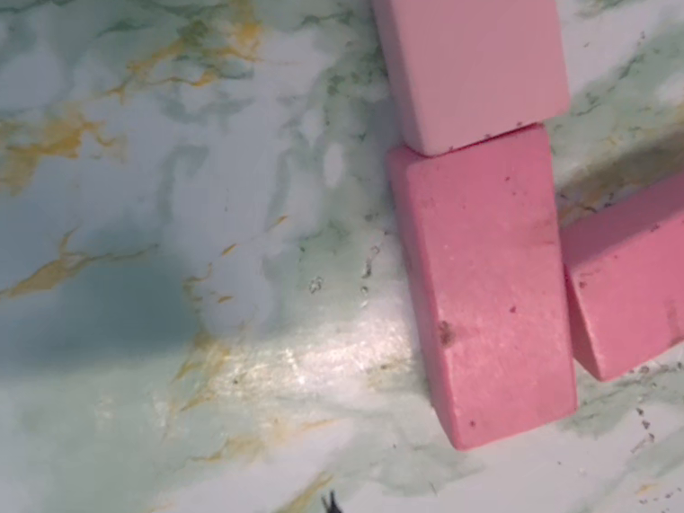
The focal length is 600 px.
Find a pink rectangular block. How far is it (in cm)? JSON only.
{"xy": [478, 221], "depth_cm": 11.6}
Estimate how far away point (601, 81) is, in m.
0.128
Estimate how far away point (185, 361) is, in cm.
12.9
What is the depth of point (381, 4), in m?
0.108
